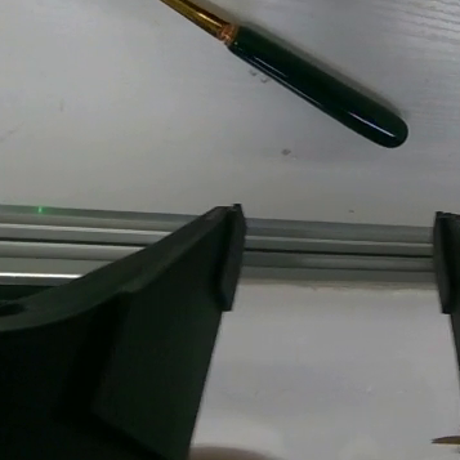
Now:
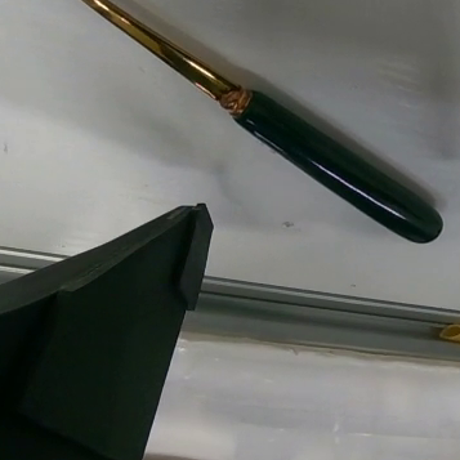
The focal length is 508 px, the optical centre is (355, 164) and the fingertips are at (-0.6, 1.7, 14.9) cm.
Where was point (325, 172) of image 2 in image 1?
[305, 89]
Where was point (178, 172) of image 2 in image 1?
[194, 110]
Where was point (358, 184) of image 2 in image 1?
[333, 98]
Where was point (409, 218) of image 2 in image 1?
[380, 127]
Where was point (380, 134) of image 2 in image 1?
[342, 54]
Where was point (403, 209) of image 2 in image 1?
[374, 120]
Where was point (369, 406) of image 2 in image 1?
[388, 350]
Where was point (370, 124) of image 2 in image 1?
[332, 46]
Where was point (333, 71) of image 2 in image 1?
[295, 2]
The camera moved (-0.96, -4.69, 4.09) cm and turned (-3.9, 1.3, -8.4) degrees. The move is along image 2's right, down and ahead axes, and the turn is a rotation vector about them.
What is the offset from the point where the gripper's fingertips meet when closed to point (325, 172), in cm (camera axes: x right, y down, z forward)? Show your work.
Same point in image 1: (305, 89)
Lens distortion: small
With the camera's turn undone = (305, 89) rotated by (3.9, -1.3, 8.4) degrees = (307, 46)
Shift in y = 46 - 172 = -126 px
Pixels from centre = 46 - 164 = -118 px
Depth = (focal length * move down - pixels from centre * move ahead) / shift = (508 * (-4.69) - (-118) * 4.09) / (-126) = (-2382.52 - (-482.62)) / (-126) = -1899.9 / (-126) = 15.1 cm
Right of the camera = (x - centre x) * depth / focal length = (325 - 355) * 15.1 / 508 = -0.9 cm
Down from the camera = (y - centre y) * depth / focal length = (172 - 164) * 15.1 / 508 = 0.2 cm
Offset = (right, down, depth) - fingertips = (-0.9, 0.2, 15.1) - (-0.6, 1.7, 14.9) = (-0.3, -1.5, 0.2) cm
If I closed now, would that point be between the fingertips? maybe
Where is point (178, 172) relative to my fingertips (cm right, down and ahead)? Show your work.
Same point in image 1: (194, 110)
Lens distortion: small
With the camera's turn undone = (194, 110) rotated by (3.9, -1.3, 8.4) degrees = (192, 50)
Shift in y = 50 - 172 = -122 px
Pixels from centre = 50 - 164 = -114 px
Depth = (focal length * move down - pixels from centre * move ahead) / shift = (508 * (-4.69) - (-114) * 4.09) / (-122) = (-2382.52 - (-466.26)) / (-122) = -1916.26 / (-122) = 15.7 cm
Right of the camera = (x - centre x) * depth / focal length = (178 - 355) * 15.7 / 508 = -5.5 cm
Down from the camera = (y - centre y) * depth / focal length = (172 - 164) * 15.7 / 508 = 0.2 cm
Offset = (right, down, depth) - fingertips = (-5.5, 0.2, 15.7) - (-0.6, 1.7, 14.9) = (-4.9, -1.5, 0.8) cm
If I closed now, would that point be between the fingertips? no
